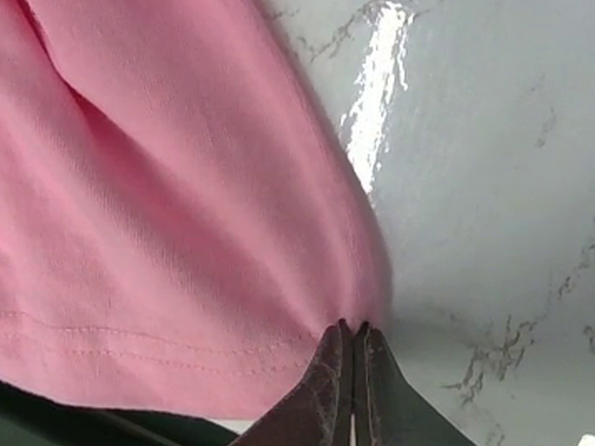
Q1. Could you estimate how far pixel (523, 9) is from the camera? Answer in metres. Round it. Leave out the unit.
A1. 0.12

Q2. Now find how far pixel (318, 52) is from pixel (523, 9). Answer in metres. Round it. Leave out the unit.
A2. 0.04

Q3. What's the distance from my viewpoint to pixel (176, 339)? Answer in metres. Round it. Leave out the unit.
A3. 0.17

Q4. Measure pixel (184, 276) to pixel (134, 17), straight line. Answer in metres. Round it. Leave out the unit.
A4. 0.06

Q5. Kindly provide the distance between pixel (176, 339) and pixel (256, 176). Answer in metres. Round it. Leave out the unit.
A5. 0.05

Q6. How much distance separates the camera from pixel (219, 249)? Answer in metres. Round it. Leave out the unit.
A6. 0.16

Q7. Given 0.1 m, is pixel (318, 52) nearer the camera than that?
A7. Nope.

